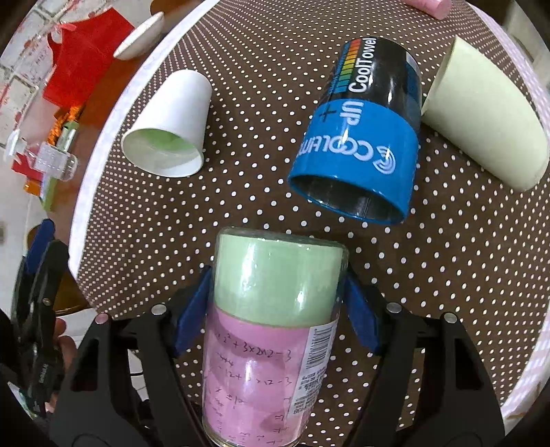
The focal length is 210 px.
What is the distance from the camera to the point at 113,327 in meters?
0.059

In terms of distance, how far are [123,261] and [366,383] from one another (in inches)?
9.90

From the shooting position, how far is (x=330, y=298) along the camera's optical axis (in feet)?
0.280

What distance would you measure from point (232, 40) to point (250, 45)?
0.045 m

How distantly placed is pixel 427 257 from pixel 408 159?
0.076 meters

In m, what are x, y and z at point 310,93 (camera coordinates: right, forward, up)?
(0.029, 0.158, 0.101)

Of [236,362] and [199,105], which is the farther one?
[199,105]

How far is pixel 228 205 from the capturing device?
15.6 cm

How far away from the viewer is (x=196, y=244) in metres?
0.158

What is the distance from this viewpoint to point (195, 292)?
0.089m

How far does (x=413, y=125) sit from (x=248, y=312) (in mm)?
109

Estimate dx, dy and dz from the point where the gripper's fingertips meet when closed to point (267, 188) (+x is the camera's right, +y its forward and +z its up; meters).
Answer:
(-0.007, 0.021, 0.054)

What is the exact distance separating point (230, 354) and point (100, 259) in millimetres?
242

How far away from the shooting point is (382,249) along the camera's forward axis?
0.398 feet

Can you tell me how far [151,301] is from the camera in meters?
0.162

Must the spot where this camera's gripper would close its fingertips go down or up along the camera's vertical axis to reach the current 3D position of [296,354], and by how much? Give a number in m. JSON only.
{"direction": "down", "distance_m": 0.023}

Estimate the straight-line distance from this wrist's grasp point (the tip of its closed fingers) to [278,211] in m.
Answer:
0.040

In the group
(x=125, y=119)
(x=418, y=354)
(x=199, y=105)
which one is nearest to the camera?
(x=418, y=354)

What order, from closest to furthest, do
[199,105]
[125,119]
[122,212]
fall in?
1. [199,105]
2. [122,212]
3. [125,119]

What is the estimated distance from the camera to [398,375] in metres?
0.042

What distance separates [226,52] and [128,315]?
330 millimetres

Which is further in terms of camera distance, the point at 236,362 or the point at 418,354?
the point at 418,354

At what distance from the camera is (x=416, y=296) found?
107 millimetres

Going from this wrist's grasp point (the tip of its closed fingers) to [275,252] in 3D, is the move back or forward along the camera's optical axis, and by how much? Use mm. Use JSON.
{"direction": "back", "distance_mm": 46}

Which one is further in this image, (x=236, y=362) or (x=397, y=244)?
(x=397, y=244)

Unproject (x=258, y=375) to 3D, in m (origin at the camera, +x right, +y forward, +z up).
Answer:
(-0.007, 0.071, -0.070)

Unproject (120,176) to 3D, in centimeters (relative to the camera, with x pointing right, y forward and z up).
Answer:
(-20.0, 21.7, 4.6)
